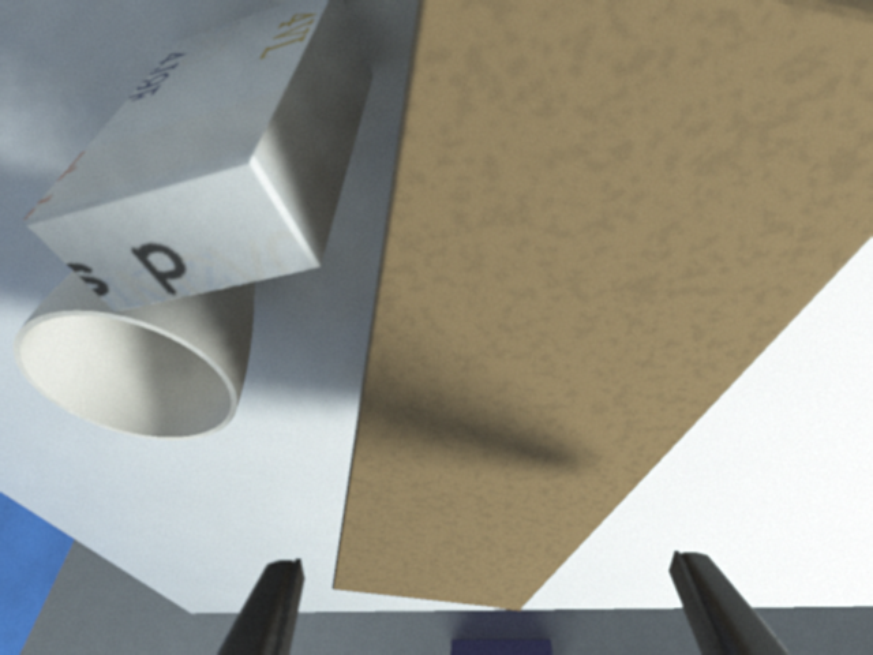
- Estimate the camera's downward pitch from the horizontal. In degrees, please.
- Around 43°.
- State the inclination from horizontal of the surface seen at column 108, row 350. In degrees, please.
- Around 81°.
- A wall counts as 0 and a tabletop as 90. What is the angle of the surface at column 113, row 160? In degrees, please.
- Around 0°.
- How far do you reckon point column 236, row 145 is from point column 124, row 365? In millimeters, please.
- Around 145 mm.
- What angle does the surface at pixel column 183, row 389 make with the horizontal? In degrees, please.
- Around 83°.
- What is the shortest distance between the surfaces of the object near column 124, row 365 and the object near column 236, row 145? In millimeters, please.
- Around 32 mm.
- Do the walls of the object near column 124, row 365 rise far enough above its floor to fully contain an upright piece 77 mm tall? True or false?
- False.
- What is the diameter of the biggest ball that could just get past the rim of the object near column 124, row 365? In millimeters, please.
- Around 60 mm.
